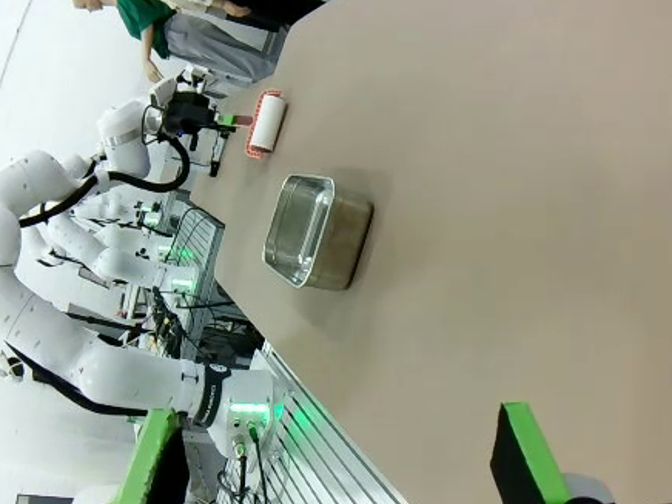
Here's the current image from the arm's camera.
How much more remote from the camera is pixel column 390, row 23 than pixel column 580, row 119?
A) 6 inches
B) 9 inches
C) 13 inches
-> C
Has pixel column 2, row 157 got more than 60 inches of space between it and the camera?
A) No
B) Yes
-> B
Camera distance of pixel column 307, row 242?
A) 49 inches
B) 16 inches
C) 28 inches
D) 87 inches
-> C
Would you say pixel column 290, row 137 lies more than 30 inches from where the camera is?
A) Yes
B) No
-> A
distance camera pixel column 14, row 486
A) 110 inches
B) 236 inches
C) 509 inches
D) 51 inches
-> A
